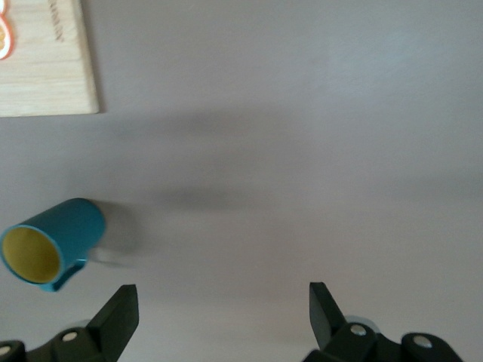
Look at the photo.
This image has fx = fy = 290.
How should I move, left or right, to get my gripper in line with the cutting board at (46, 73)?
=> Left, no doubt.
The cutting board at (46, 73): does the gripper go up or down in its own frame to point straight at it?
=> It's up in the gripper's frame.
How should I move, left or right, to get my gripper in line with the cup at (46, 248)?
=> Left, no doubt.
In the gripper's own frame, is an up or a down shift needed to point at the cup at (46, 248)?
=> Move down.
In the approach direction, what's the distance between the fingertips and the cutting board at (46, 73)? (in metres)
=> About 0.219 m.
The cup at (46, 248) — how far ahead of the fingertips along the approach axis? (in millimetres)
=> About 223 mm, forward only.
